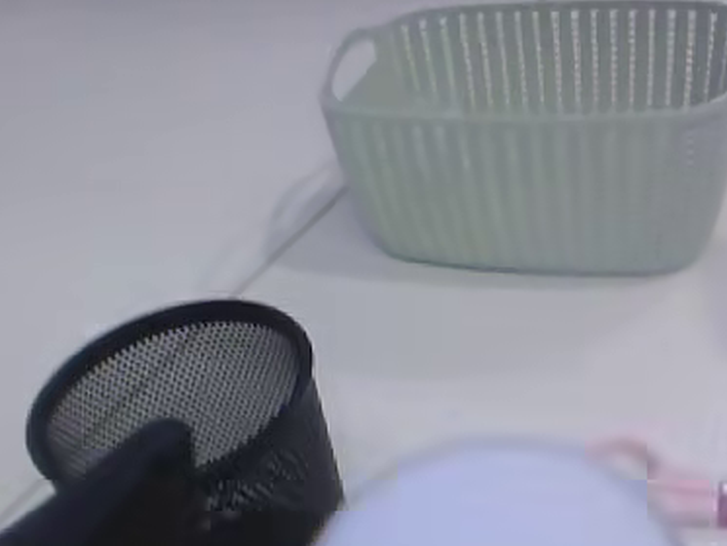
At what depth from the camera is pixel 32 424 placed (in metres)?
0.300

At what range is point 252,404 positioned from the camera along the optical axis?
1.014ft

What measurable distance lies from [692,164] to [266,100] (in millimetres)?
394

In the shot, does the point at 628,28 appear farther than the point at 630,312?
Yes

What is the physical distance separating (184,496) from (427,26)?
483mm

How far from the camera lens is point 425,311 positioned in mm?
479

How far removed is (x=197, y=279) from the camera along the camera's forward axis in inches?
21.14

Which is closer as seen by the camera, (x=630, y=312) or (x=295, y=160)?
(x=630, y=312)

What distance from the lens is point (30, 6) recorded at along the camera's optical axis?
1.045m

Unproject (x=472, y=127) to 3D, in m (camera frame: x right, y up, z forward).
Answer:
(0.050, 0.066, 0.433)

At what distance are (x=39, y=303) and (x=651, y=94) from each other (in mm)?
358

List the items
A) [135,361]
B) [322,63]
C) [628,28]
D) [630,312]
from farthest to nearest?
[322,63], [628,28], [630,312], [135,361]

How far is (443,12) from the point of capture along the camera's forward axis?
0.562m

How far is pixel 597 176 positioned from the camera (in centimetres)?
42.9

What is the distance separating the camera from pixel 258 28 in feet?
2.895

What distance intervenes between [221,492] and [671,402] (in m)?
0.203

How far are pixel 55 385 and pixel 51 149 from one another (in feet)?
1.451

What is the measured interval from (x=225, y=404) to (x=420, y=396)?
0.426ft

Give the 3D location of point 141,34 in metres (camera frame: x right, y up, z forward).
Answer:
(-0.206, 0.223, 0.916)

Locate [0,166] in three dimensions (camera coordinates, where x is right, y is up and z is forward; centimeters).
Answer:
(-25.2, 7.5, 70.4)

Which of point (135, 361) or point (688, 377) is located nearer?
point (135, 361)

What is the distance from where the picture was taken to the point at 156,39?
89.2 centimetres

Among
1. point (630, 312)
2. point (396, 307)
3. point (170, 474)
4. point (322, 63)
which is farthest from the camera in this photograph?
point (322, 63)
